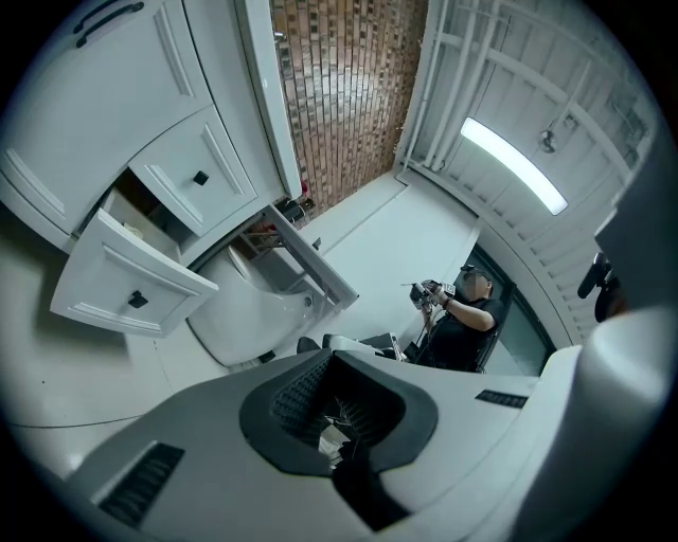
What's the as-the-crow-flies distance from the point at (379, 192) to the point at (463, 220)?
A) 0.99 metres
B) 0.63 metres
A
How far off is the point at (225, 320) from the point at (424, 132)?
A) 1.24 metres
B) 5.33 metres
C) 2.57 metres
C
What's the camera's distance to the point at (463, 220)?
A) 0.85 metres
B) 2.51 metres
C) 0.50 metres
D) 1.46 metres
D
